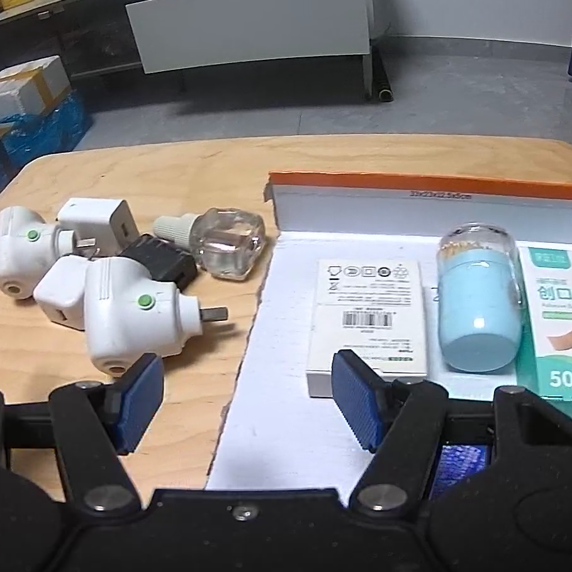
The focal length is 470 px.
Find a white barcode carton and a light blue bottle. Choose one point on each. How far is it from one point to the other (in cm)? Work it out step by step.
White barcode carton: at (369, 303), depth ≈ 23.0 cm
Light blue bottle: at (478, 284), depth ≈ 20.4 cm
Offset across the image ≈ 5.0 cm
Depth offset = 23.0 - 20.4 = 2.6 cm
Total distance = √(offset across the image² + depth offset²) = √(5.0² + 2.6²) = 5.6 cm
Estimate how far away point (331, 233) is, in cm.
30.8
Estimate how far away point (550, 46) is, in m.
1.286
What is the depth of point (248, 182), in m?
0.376
